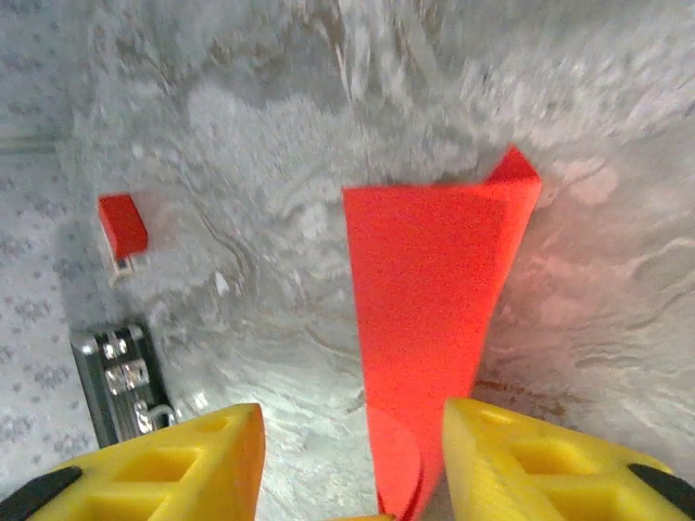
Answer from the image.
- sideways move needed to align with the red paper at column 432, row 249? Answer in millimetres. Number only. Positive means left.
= -28
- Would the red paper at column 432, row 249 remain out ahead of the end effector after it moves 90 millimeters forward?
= no
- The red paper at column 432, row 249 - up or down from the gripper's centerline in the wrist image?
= up
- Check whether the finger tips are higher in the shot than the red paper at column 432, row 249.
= no
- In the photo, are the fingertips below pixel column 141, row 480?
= no
